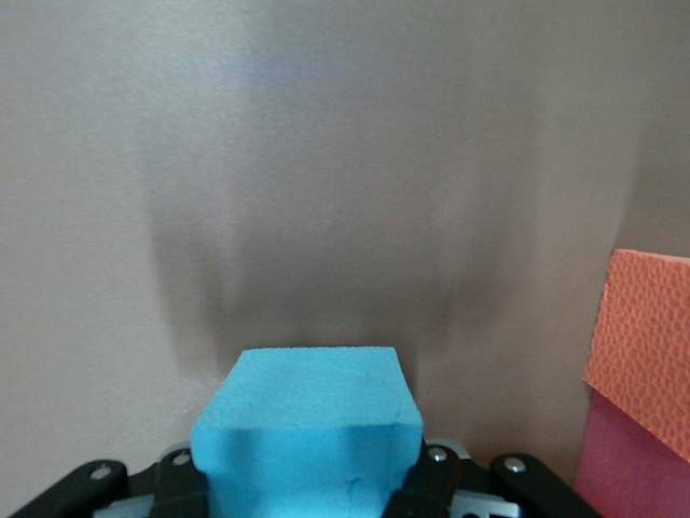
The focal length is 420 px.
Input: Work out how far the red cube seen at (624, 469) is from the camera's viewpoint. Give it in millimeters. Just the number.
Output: 159
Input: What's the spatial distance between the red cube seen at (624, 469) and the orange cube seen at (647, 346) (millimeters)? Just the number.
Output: 51
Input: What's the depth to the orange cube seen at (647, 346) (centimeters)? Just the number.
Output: 14.7
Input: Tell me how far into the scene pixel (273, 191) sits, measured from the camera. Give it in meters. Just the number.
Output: 0.153
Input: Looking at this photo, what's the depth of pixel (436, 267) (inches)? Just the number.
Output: 6.5
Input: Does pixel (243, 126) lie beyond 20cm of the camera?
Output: no
